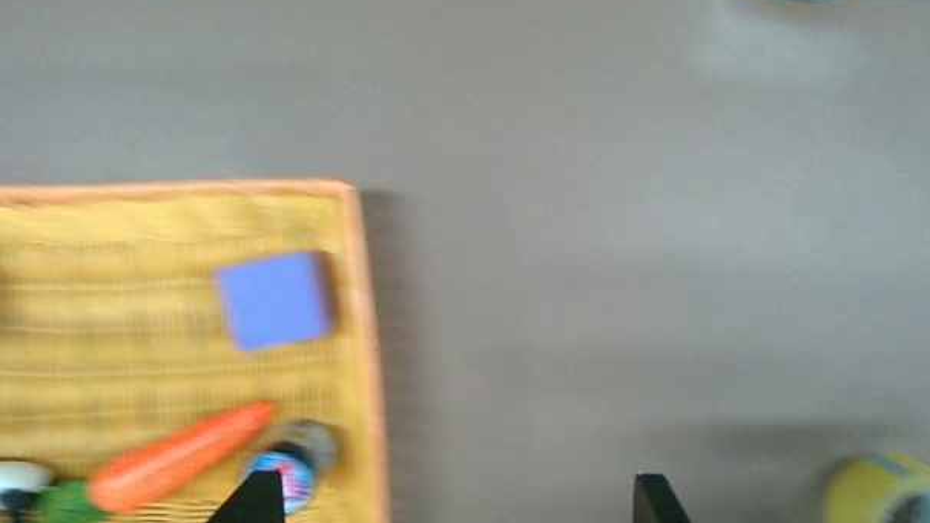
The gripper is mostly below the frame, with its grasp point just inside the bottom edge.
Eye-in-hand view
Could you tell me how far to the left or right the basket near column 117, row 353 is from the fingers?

The left/right gap between the gripper fingers and the basket near column 117, row 353 measures 29.1 centimetres left.

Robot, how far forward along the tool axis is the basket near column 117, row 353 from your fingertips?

The axial distance from the jaws to the basket near column 117, row 353 is 30.4 centimetres.

